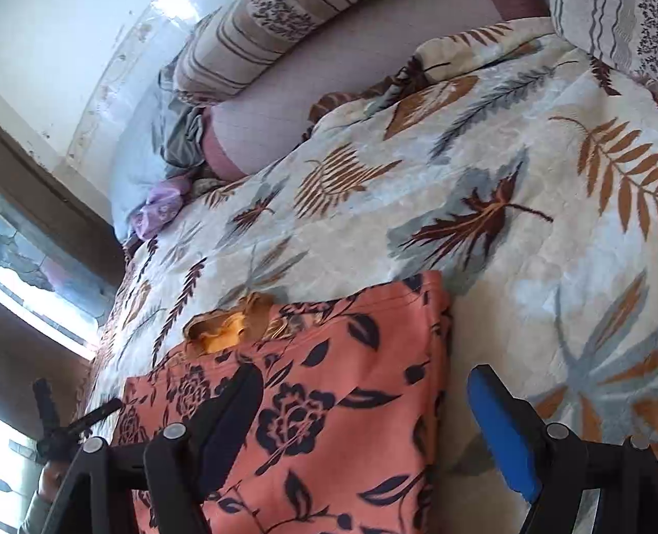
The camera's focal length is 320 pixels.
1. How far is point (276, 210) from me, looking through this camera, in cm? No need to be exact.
Maybe 46 cm.
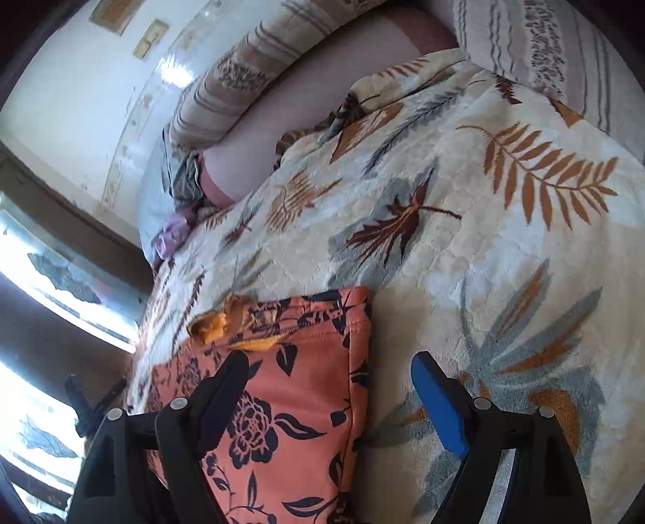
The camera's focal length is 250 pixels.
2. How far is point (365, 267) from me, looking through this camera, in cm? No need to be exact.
Maybe 23 cm.
